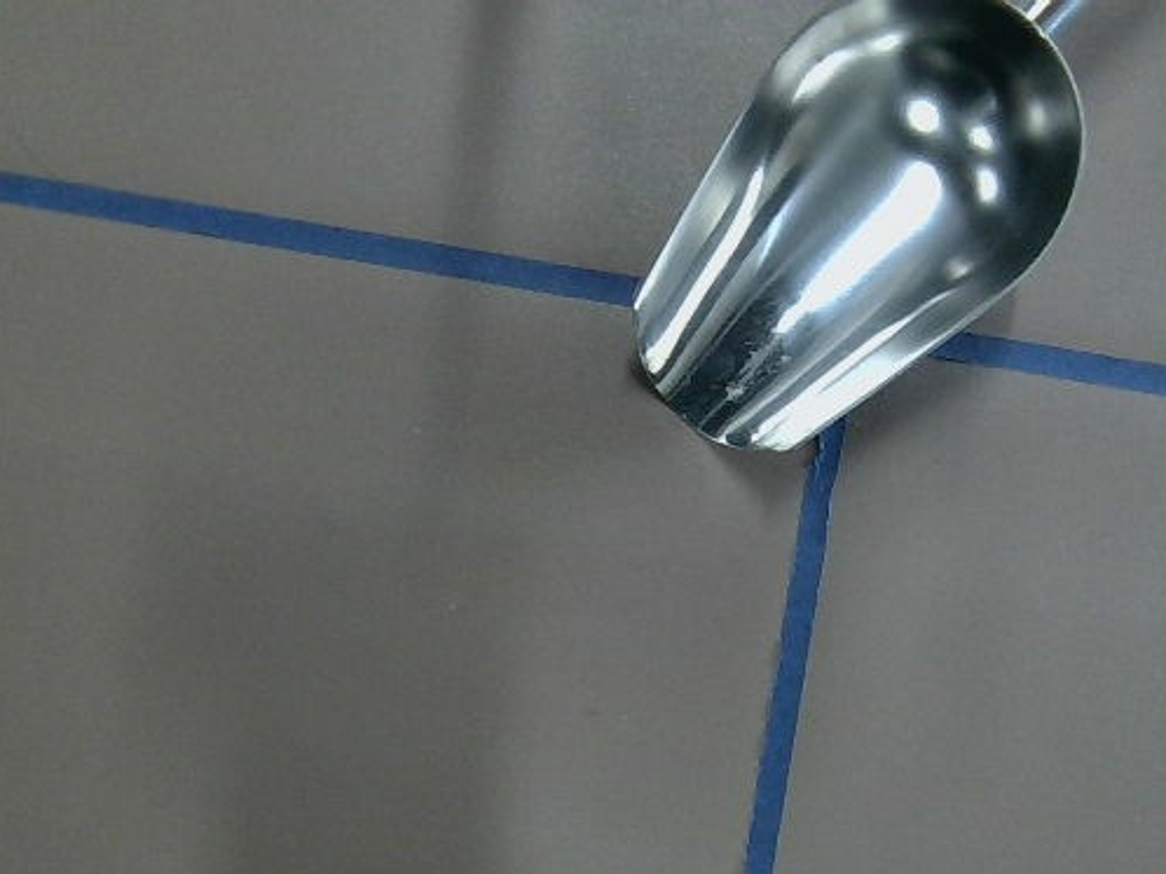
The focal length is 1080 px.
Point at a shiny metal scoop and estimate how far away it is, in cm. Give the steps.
Position in the image: (893, 176)
Opposite edges: (733, 129), (1004, 291)
Span in pixels = sqrt((1004 - 733)^2 + (291 - 129)^2) = 316 px
True span ≈ 9.6 cm
Depth = focal length * true span / span in pixels = 1080 * 9.6 / 316 = 32.8 cm
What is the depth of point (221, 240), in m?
0.356
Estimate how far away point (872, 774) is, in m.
0.363
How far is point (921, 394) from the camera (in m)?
0.362
